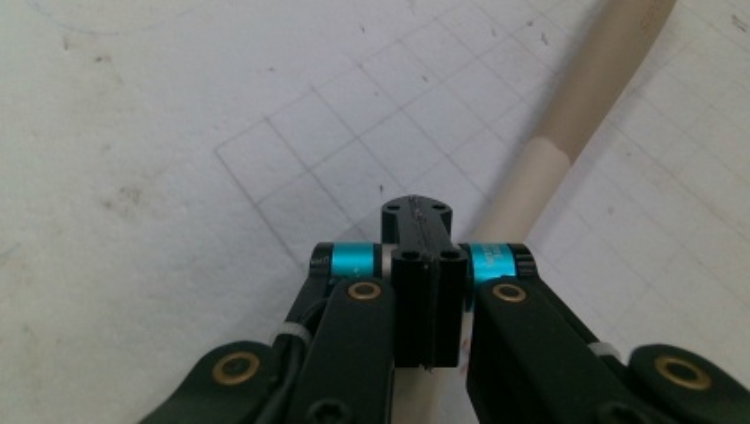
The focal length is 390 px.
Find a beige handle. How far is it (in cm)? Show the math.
Location: (628, 23)
Edges: (549, 106), (593, 132)
Size in pixels = sqrt((593 - 549)^2 + (132 - 106)^2) = 51 px
True size: about 1.8 cm
Depth = focal length * true size / size in pixels = 390 * 1.8 / 51 = 13.8 cm
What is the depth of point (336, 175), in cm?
12.3
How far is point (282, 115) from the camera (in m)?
0.129
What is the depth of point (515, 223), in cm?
10.3
